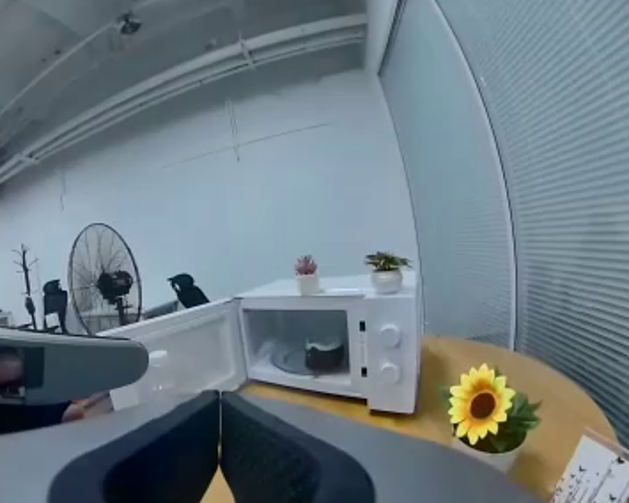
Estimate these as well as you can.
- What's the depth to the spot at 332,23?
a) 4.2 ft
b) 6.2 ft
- b
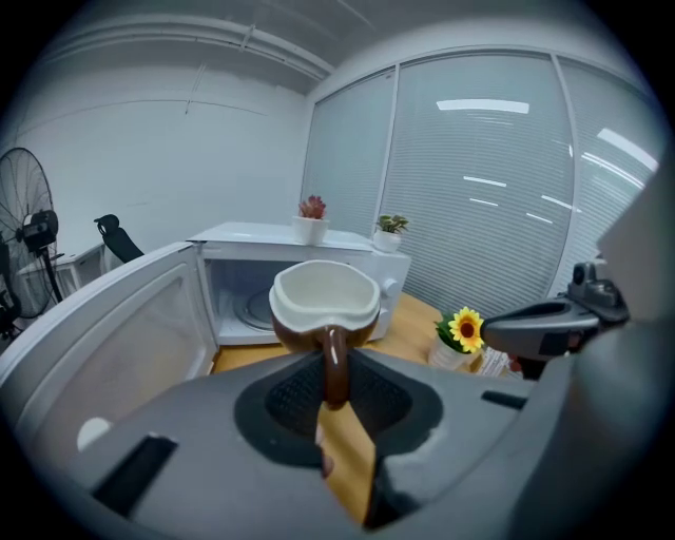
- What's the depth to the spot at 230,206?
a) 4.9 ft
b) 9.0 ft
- a
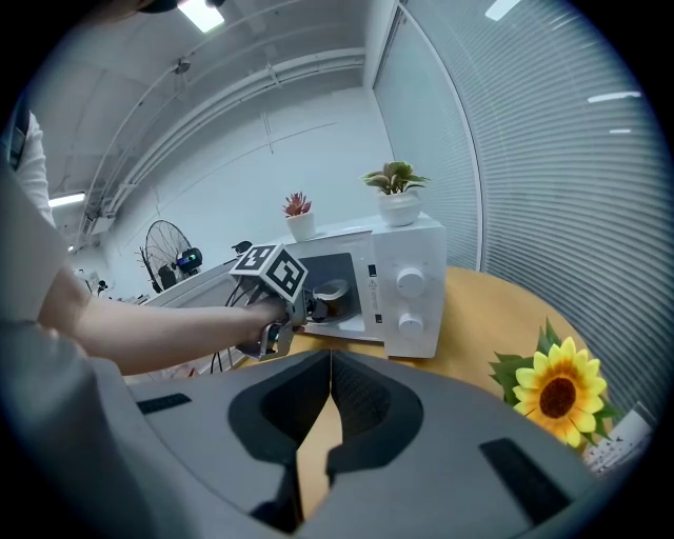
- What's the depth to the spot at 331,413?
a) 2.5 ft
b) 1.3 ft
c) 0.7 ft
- c
